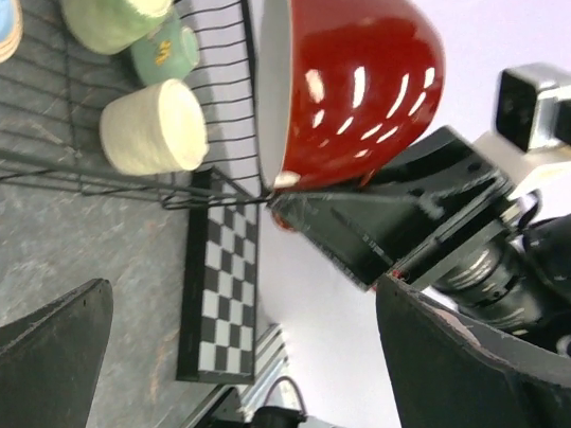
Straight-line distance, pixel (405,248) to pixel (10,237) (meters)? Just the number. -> 0.35
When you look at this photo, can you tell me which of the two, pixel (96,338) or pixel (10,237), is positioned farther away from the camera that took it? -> pixel (10,237)
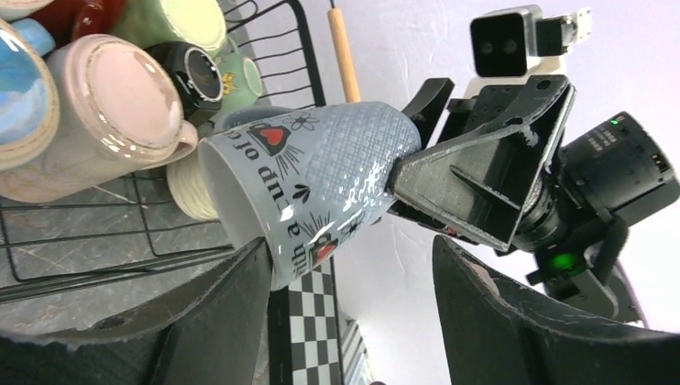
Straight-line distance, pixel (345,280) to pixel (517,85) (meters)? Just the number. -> 0.63
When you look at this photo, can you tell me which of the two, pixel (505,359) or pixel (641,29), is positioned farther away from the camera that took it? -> pixel (641,29)
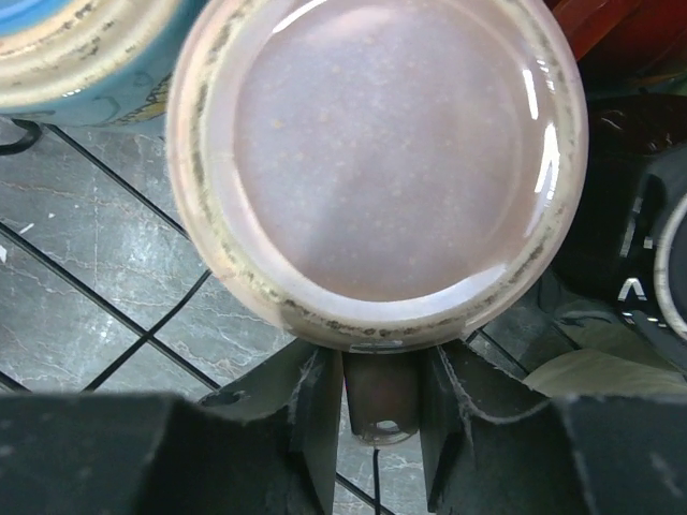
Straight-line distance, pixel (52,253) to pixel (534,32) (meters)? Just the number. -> 0.23
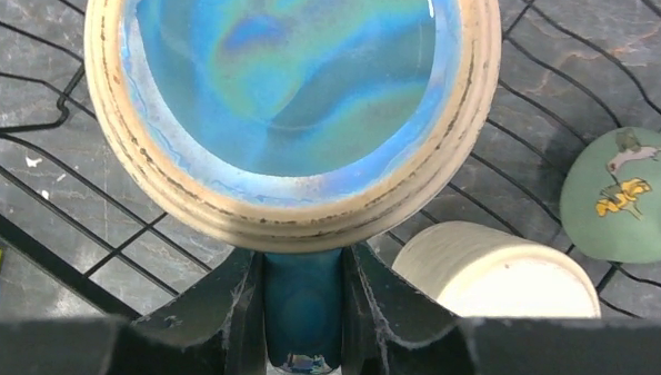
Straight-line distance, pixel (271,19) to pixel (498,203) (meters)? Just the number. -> 0.31
